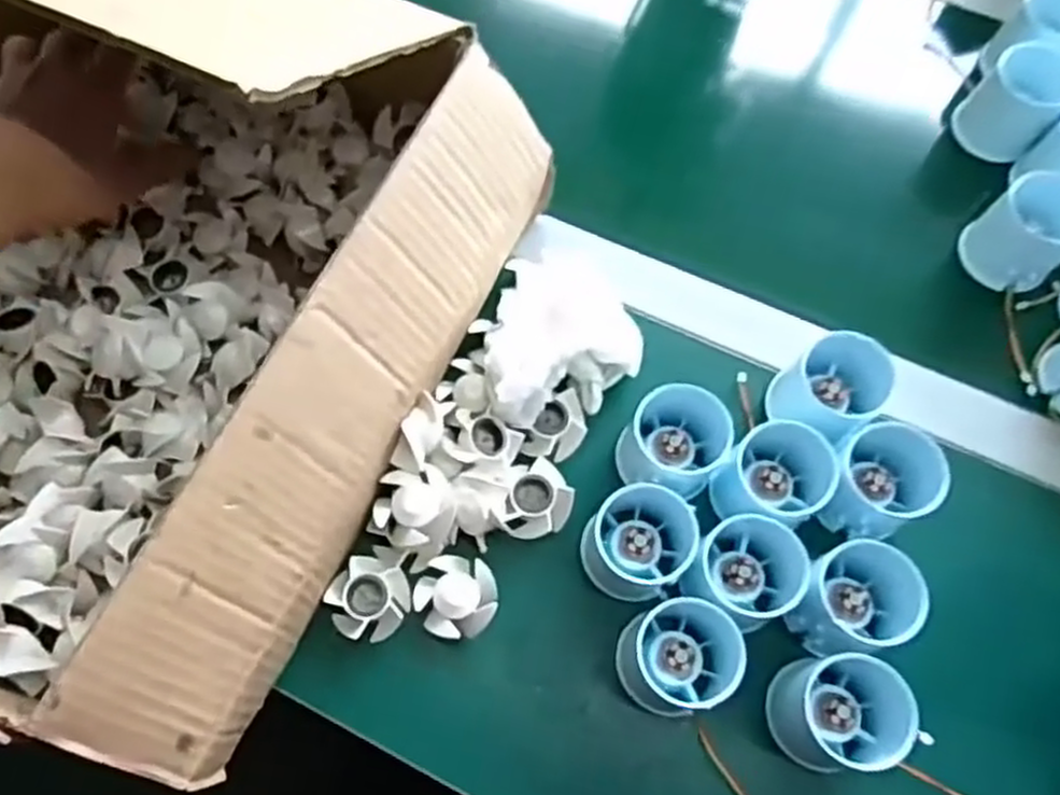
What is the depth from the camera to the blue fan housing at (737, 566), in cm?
42.9
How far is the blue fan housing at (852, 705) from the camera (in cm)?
39.8
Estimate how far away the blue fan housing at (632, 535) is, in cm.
43.7
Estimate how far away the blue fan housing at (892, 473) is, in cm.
43.9
